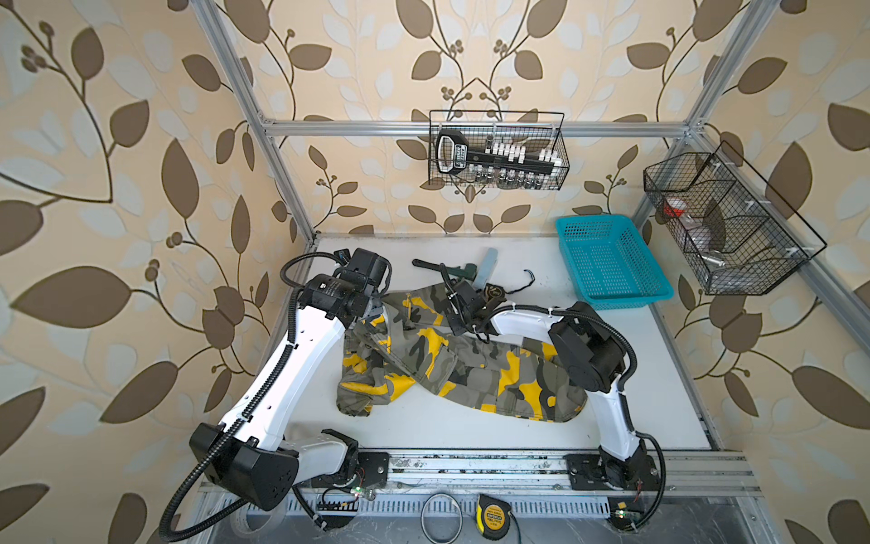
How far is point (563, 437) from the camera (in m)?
0.819
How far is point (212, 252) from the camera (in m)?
0.767
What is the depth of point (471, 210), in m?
1.176
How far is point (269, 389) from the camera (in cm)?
41.8
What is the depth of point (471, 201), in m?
1.152
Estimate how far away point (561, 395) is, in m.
0.813
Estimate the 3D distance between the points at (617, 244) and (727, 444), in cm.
63.6
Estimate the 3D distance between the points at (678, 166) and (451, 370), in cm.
85.8
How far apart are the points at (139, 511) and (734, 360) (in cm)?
129.5
